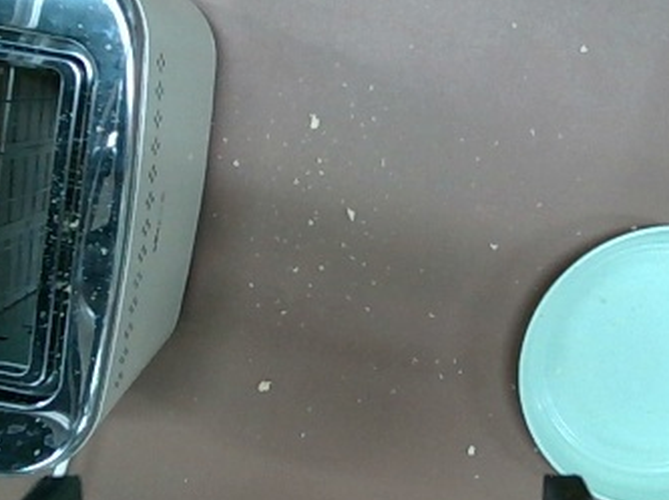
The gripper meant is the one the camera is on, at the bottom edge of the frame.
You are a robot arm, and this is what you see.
1. fingertips to the blue plate @ (x=667, y=364), forward component along the tool axis only in meters? Leave out the unit.
0.360
2. Advance the TCP 0.07 meters along its approach direction: would it remain short of the toaster @ (x=65, y=63)?
Yes.
3. can u tell if the blue plate @ (x=667, y=364) is left or right of gripper
right
